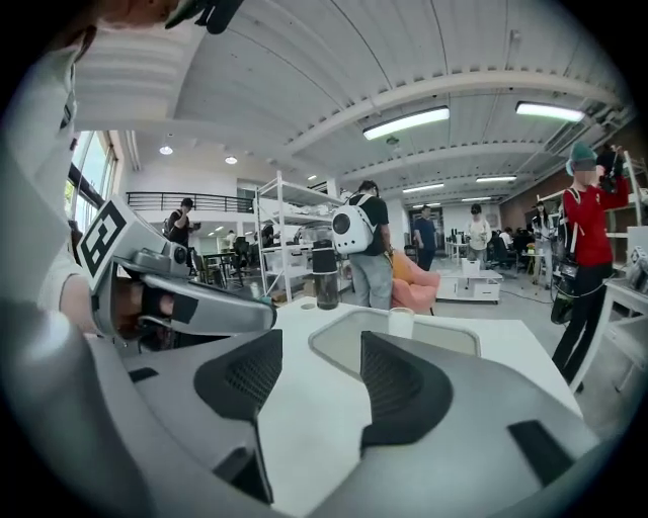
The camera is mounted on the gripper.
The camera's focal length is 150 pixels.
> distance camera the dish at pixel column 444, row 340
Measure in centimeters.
27.9 cm.
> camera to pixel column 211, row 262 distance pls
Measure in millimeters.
3962 mm.
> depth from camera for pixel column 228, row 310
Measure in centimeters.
9.9 cm.
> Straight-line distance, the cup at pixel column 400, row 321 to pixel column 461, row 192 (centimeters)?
671.3 cm.
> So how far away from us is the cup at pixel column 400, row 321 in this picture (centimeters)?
29.1 cm.
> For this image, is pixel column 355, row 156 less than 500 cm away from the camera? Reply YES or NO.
YES.
